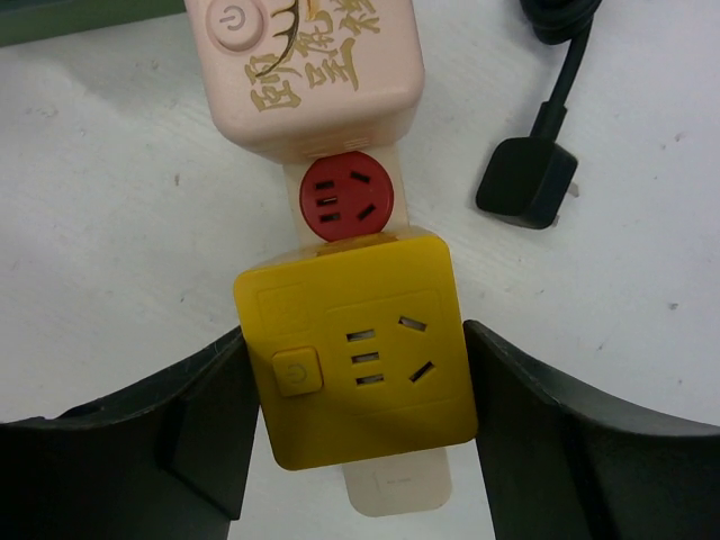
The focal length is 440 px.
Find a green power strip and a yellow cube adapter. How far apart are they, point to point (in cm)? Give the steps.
Green power strip: pixel (56, 17), depth ≈ 16.9 cm
Yellow cube adapter: pixel (351, 323), depth ≈ 11.8 cm
Difference across the image ≈ 16.2 cm
Depth difference = 16.9 - 11.8 = 5.1 cm
Distance = √(difference across the image² + depth difference²) = √(16.2² + 5.1²) = 17.0 cm
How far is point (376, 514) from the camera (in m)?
0.190
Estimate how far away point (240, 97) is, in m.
0.110
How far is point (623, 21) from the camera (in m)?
0.202
